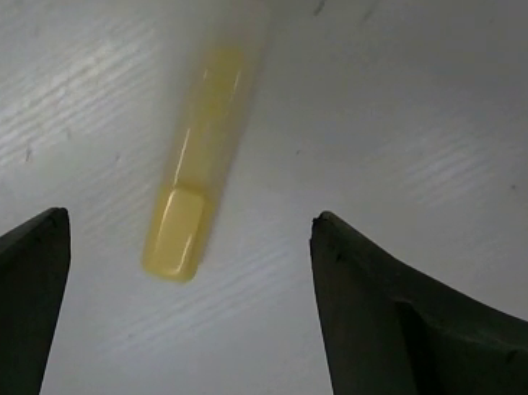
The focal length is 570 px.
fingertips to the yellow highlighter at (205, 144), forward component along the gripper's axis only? approx. 60 millimeters
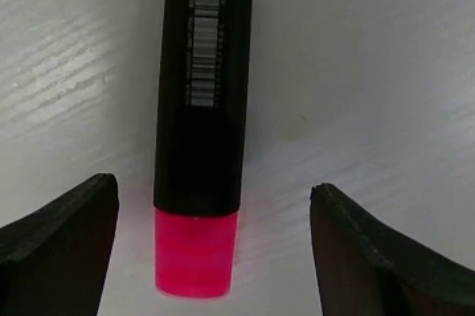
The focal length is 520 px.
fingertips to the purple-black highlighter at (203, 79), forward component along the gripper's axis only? approx. 26 millimeters
